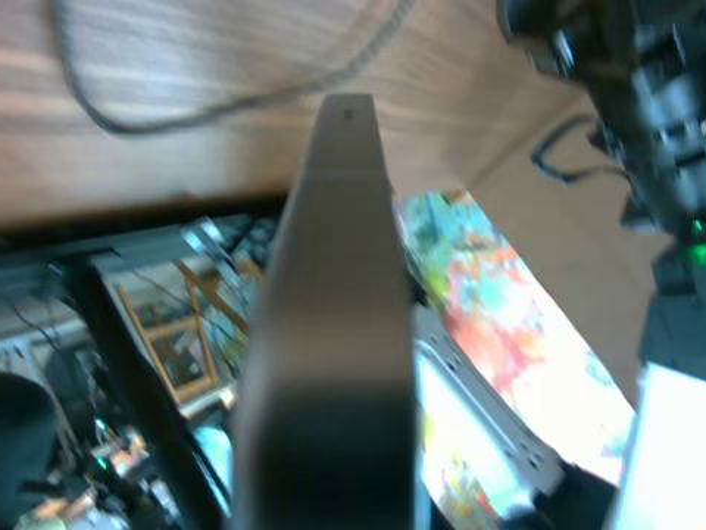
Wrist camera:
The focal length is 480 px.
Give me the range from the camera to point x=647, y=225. around 27.6 cm
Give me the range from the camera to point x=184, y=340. around 301.5 cm
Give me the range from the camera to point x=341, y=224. around 6.4 cm
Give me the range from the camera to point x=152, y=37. around 22.0 cm
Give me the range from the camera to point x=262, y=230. around 44.4 cm
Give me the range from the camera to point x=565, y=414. around 230.6 cm
